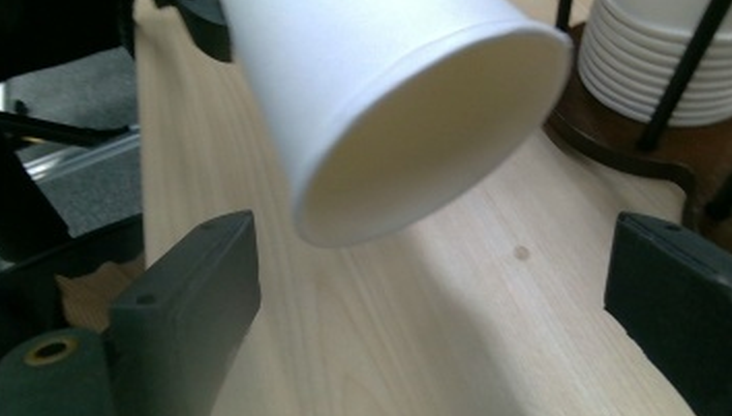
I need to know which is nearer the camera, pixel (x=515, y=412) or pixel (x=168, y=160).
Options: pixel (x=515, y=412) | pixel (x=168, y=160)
pixel (x=515, y=412)
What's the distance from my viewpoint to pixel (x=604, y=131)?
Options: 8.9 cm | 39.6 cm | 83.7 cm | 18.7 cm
18.7 cm
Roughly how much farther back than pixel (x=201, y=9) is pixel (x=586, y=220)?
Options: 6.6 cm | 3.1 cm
6.6 cm
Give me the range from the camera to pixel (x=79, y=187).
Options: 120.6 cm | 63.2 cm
120.6 cm
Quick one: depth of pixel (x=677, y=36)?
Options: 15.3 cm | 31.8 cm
15.3 cm
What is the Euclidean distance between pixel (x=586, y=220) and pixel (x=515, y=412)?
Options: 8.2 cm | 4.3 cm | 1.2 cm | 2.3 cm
8.2 cm
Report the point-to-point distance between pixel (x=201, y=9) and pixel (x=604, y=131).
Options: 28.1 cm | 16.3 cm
16.3 cm
